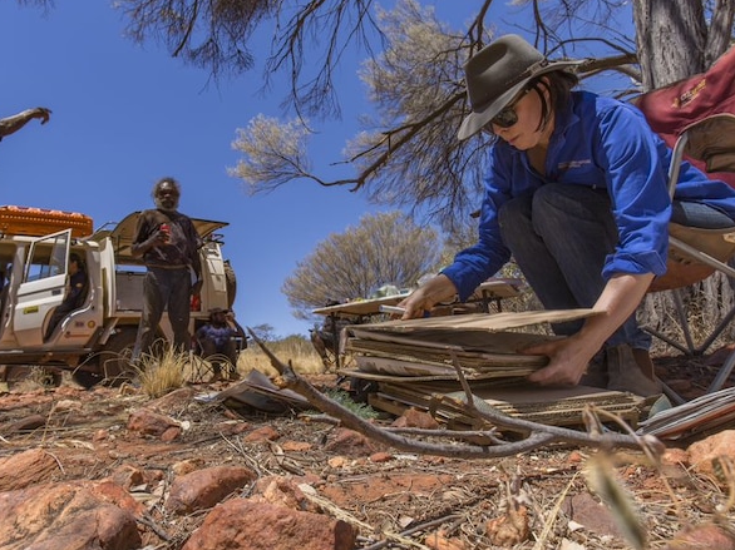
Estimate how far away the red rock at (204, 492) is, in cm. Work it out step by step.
Opposite edges: (164, 501), (255, 476)
Real size ≈ 15.6 cm
Apparent size = sqrt((255 - 164)^2 + (501 - 476)^2) = 94 px
Focal length ≈ 640 px
Distance from the camera = focal length * real size / apparent size = 640 * 15.6 / 94 = 106.2 cm
